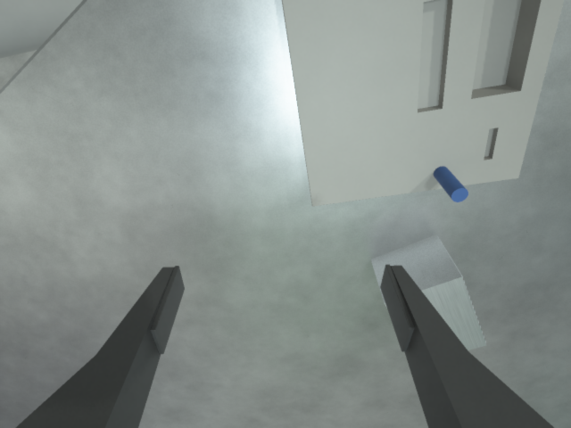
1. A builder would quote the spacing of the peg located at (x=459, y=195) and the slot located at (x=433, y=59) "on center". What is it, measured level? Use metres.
~0.07m
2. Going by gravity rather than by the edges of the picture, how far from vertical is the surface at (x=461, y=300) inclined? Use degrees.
~90°
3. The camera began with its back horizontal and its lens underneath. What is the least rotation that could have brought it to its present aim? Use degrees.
~34°
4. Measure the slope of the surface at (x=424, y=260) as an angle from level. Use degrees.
~90°
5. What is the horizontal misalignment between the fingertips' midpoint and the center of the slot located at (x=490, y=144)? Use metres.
~0.13m
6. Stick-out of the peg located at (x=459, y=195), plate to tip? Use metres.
~0.03m
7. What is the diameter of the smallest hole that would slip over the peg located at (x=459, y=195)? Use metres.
~0.01m
